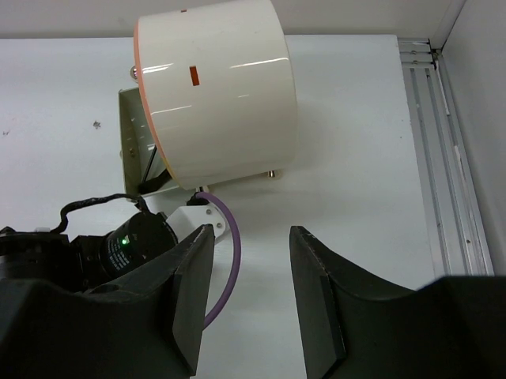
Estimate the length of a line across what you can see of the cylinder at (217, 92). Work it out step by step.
Real size ≈ 16.7 cm
Edges: (143, 107), (292, 79)
Size in pixels = √((292 - 143)² + (107 - 79)²) = 152 px
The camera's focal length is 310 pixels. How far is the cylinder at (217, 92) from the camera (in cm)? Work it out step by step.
Depth = focal length × real size / size in pixels = 310 × 16.7 / 152 = 34.1 cm
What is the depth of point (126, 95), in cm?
53.3
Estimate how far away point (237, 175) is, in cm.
44.9
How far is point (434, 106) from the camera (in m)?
0.61
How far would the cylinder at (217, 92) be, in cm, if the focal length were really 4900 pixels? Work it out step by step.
Depth = focal length × real size / size in pixels = 4900 × 16.7 / 152 = 538.4 cm
